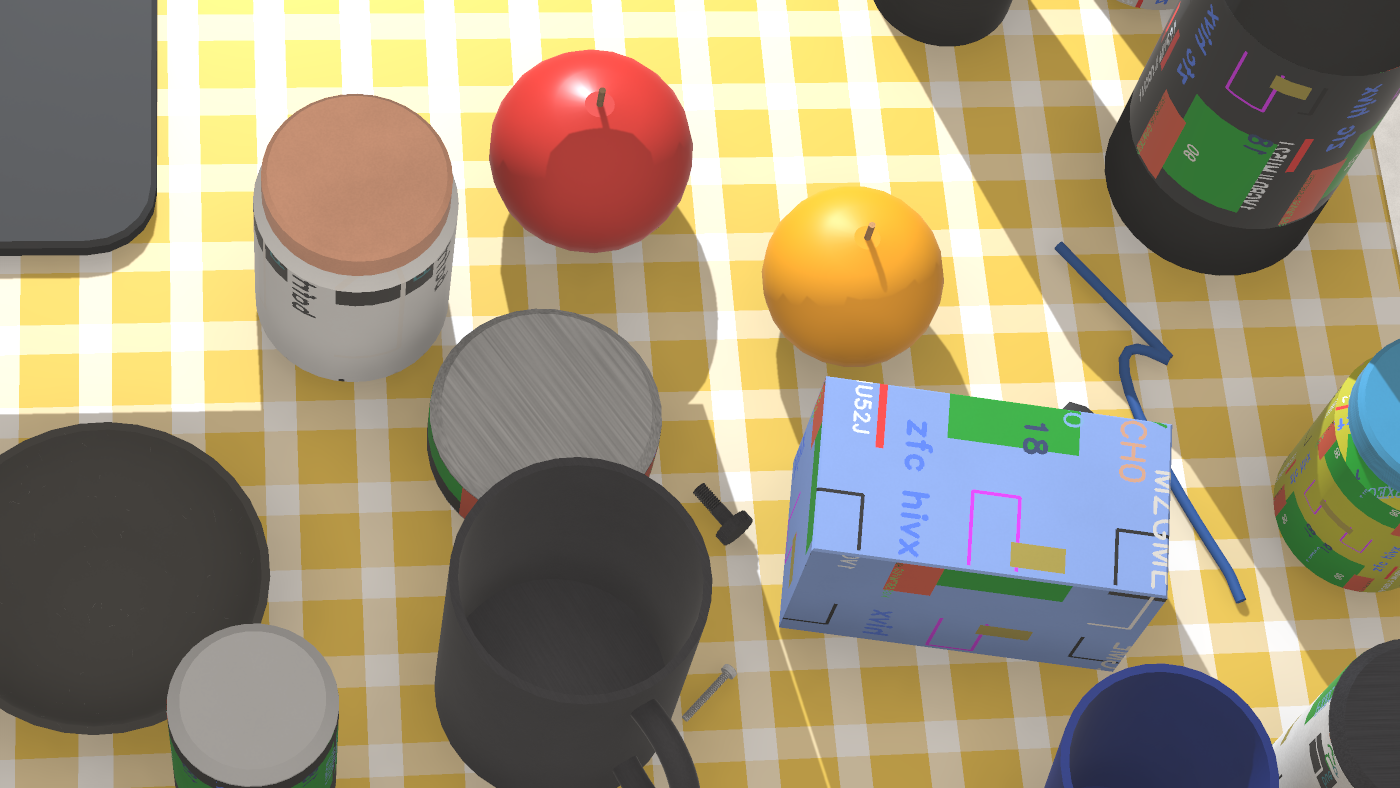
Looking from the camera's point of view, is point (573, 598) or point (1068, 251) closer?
point (573, 598)

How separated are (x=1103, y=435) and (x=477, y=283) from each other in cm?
24.9

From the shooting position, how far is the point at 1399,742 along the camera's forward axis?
974 millimetres

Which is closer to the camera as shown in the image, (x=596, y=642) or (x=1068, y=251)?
(x=596, y=642)

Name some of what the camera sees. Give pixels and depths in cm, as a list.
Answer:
- bolt (723,516): 110.0 cm

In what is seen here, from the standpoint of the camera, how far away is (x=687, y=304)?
3.759 ft

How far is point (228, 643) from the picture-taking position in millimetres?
926

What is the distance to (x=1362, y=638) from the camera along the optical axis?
1122mm

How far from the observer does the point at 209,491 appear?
107.0cm

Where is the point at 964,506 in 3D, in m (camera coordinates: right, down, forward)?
(0.092, 0.039, 1.038)

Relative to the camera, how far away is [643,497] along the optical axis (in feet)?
3.287

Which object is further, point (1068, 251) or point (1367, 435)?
point (1068, 251)

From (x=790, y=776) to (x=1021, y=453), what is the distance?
14.4 cm

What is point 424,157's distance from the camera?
41.09 inches

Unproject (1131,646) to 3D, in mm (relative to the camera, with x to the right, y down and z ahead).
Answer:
(157, 92, 1078)

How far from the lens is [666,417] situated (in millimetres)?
1125

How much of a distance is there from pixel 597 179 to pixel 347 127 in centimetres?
10.0

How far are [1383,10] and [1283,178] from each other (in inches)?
4.63
